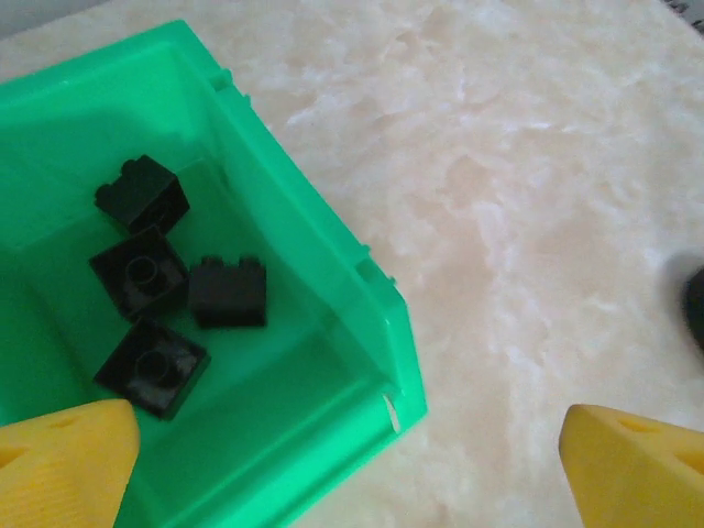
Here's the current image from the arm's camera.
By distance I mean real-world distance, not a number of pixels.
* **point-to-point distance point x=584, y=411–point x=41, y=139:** 195 millimeters.
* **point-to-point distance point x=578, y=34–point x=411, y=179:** 189 millimeters.
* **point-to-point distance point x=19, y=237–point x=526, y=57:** 320 millimeters.
